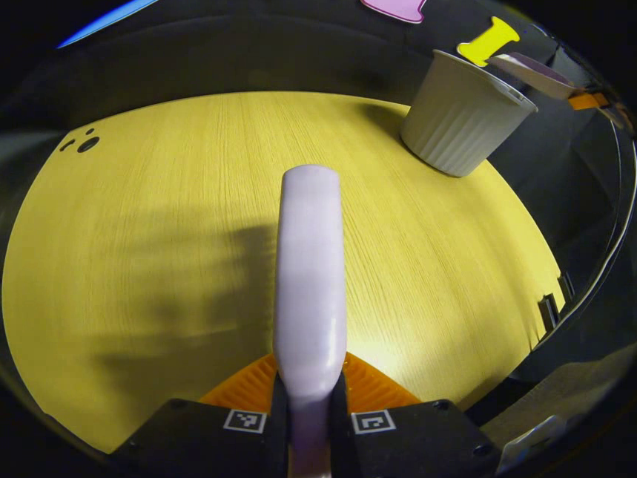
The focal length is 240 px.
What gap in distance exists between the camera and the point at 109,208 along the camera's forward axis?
21.8cm

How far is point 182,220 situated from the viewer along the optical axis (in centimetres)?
23.8

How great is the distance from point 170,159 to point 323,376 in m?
0.352

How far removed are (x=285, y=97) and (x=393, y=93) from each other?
0.292 m

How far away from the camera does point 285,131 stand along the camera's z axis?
0.359 meters

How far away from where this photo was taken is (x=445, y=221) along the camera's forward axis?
1.113 ft

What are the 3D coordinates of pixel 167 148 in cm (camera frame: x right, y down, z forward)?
(-23.0, -16.1, 28.7)

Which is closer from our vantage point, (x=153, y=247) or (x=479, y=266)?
(x=153, y=247)

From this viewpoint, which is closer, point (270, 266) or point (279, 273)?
point (279, 273)

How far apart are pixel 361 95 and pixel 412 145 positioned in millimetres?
242

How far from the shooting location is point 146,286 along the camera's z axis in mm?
193

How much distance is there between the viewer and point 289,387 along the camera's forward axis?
0.311ft

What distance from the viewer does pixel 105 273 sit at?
18.2cm

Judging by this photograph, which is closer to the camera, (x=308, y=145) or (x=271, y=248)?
(x=271, y=248)

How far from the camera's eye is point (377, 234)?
0.961 feet

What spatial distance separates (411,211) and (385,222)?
58 millimetres

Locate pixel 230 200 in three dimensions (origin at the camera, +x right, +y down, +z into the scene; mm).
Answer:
(-105, -52, 266)

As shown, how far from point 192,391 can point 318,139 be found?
1.389 feet

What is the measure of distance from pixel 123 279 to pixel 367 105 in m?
0.618

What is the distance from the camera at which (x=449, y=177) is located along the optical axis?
41.0 cm

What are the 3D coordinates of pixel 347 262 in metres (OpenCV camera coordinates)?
(0.032, 0.029, 0.258)

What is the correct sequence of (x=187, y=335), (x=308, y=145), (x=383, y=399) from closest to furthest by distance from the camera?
(x=383, y=399) < (x=187, y=335) < (x=308, y=145)

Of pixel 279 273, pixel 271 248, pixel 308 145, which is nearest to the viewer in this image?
pixel 279 273
